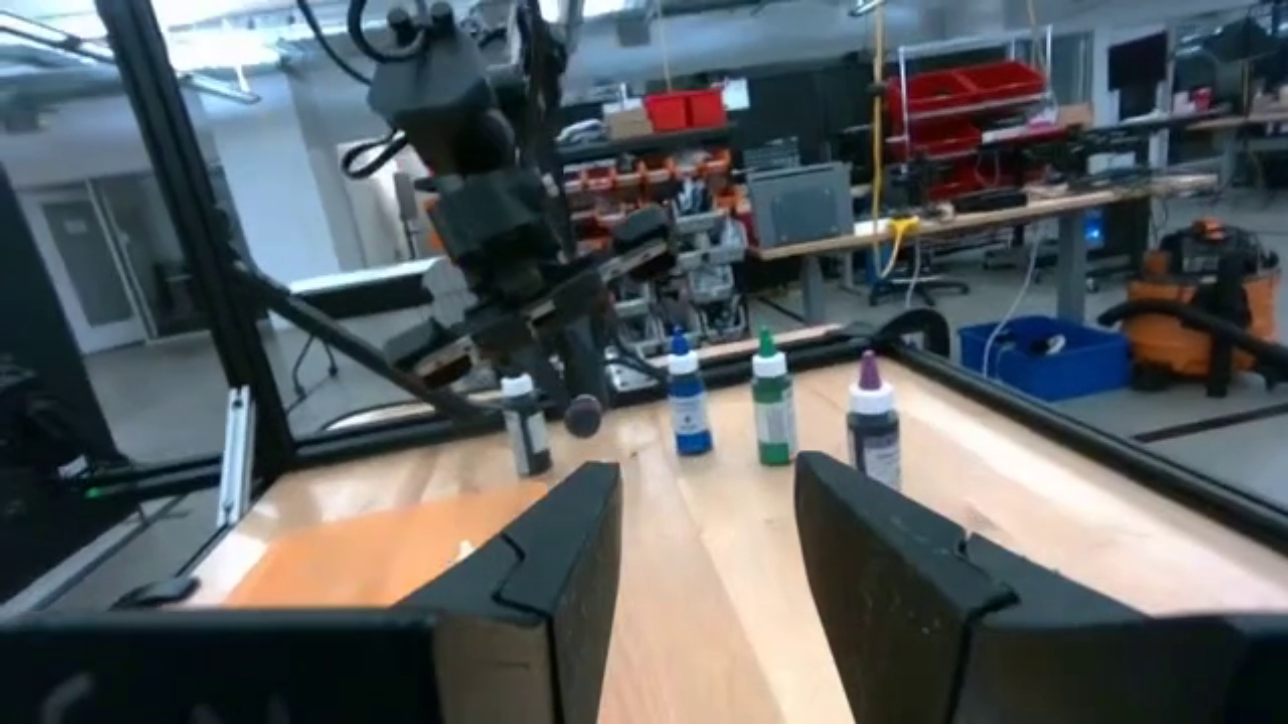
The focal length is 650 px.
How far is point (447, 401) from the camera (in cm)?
73.2
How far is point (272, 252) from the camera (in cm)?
446.0
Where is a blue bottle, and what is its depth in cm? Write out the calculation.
Pixel: (687, 393)
Edge pixels: (677, 328), (695, 456)
Apparent span = √((695 - 677)² + (456 - 328)²) = 129 px
Actual span ≈ 11.8 cm
Depth = focal length · actual span / apparent span = 650 · 11.8 / 129 = 59.5 cm
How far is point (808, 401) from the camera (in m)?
0.684
